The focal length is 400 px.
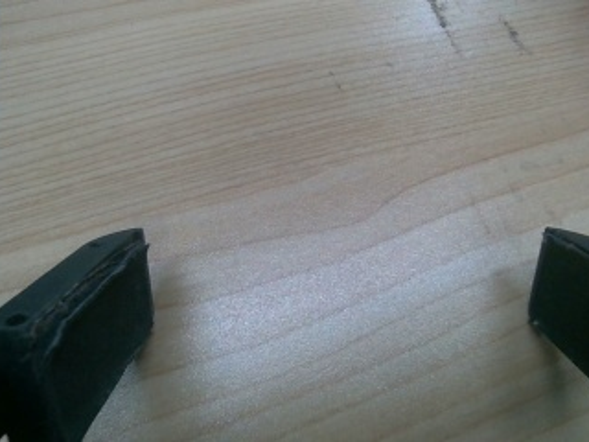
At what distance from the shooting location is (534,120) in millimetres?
119

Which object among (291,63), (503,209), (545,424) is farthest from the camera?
(291,63)

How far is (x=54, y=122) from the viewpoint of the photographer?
0.122 meters

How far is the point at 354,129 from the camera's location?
0.119m

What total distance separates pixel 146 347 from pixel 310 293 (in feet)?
0.136

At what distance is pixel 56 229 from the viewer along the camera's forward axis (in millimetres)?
108

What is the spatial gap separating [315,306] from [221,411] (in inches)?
1.26

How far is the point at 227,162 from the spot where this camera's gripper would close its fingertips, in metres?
0.038

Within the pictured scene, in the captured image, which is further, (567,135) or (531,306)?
(567,135)

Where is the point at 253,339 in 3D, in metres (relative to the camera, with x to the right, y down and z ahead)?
(-0.010, 0.028, 0.096)

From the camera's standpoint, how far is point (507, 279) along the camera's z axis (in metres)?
0.100

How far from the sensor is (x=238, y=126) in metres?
0.120

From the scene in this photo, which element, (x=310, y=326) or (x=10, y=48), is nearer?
(x=310, y=326)

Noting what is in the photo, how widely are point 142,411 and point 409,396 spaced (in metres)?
0.061

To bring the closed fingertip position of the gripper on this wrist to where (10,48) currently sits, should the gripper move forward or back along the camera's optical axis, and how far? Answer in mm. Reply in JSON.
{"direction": "forward", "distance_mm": 21}

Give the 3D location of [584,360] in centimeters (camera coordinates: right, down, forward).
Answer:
(5.4, 2.6, 7.4)

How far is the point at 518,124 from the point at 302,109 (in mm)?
65

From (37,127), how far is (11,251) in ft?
0.131

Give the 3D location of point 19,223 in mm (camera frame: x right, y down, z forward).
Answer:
(-76, 1, 109)

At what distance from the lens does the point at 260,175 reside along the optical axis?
4.45 inches

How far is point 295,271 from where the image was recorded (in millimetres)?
102

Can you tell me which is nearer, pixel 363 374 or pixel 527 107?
pixel 363 374

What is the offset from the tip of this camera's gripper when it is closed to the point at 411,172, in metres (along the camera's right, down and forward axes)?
(0.022, -0.020, 0.000)

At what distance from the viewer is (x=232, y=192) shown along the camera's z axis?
0.111 meters

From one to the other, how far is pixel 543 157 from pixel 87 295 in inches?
4.74

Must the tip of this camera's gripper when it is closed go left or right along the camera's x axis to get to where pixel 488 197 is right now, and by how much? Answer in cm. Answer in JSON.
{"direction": "right", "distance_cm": 4.3}

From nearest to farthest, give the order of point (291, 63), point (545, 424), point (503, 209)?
point (545, 424)
point (503, 209)
point (291, 63)
